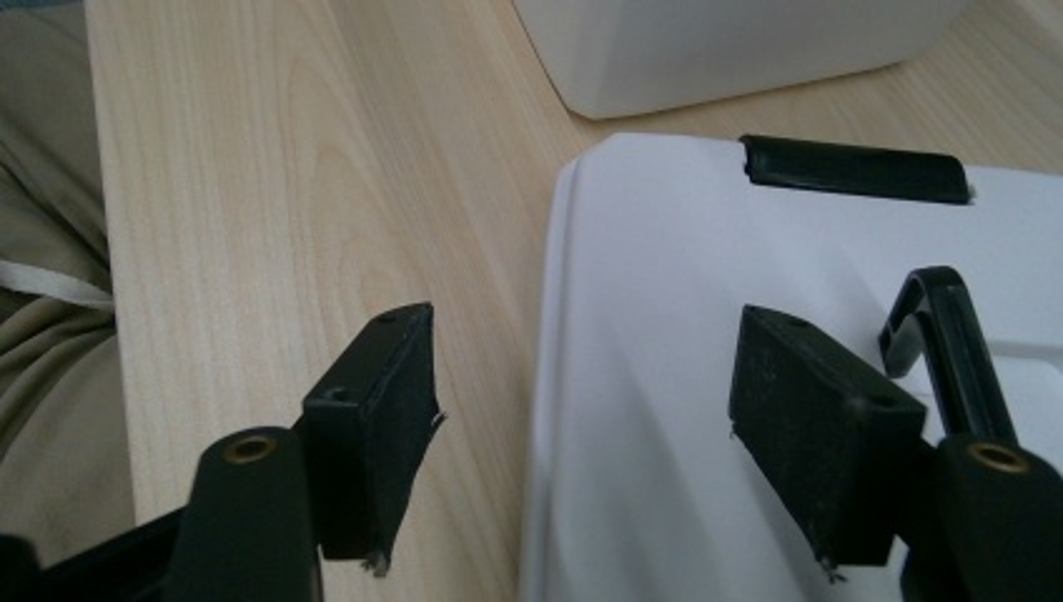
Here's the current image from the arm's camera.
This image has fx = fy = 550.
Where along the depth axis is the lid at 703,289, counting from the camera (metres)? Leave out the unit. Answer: 0.142
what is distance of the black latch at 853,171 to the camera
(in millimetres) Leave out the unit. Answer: 160
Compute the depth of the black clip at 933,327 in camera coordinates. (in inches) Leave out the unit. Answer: 3.5
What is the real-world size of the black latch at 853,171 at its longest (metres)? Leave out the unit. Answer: 0.066
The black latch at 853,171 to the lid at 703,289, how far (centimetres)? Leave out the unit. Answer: 6.4
